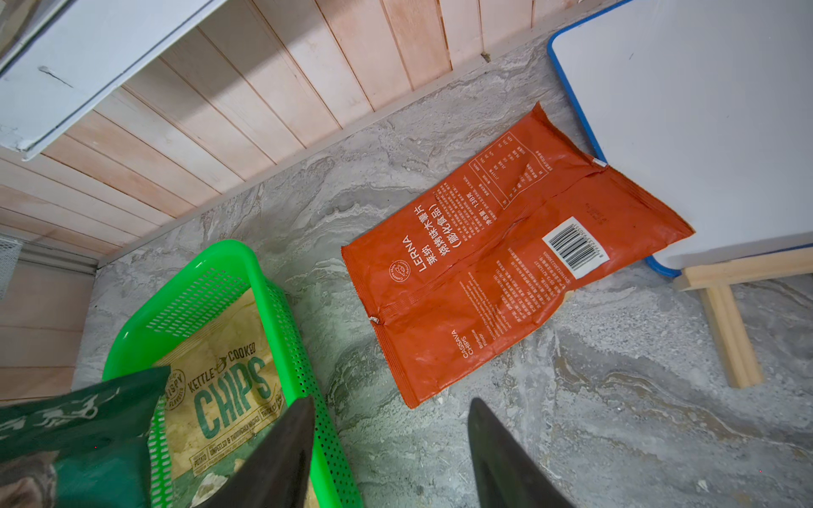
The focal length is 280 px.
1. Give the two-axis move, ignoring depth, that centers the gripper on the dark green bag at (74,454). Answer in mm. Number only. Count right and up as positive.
-262, -158
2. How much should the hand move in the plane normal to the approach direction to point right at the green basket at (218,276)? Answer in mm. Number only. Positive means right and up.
-231, -110
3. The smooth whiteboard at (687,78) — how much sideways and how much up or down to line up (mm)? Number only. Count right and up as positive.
+293, +104
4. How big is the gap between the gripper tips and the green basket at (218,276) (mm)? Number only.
364
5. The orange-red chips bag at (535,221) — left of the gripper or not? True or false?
False.
